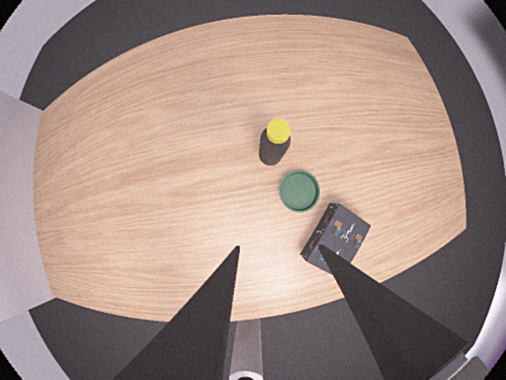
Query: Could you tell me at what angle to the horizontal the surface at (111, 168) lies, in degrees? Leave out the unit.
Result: 0
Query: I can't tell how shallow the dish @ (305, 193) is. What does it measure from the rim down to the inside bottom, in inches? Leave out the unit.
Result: 0.5
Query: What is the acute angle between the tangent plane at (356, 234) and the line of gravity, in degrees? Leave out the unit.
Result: 90
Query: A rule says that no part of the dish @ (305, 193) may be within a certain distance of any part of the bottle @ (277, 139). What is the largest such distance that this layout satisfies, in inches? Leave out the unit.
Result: 1.1
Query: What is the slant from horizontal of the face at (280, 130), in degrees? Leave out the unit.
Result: 0
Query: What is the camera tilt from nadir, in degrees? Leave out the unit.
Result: 3
